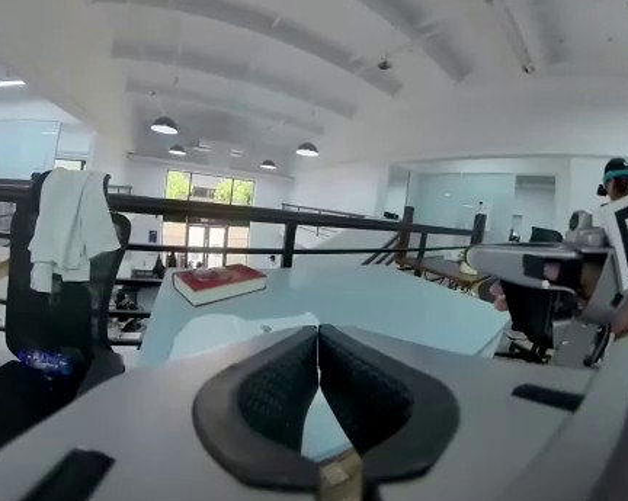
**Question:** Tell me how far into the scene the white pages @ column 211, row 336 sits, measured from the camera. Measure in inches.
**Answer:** 18.2 inches.

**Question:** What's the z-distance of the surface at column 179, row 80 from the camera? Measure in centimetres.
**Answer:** 324.4 centimetres.

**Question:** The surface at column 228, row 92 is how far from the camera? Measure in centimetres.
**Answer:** 385.4 centimetres.

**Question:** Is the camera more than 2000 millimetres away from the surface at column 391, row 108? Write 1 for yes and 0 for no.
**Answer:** 1

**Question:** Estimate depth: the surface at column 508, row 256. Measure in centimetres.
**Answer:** 15.4 centimetres.

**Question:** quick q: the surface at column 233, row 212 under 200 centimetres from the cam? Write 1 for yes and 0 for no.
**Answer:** 1

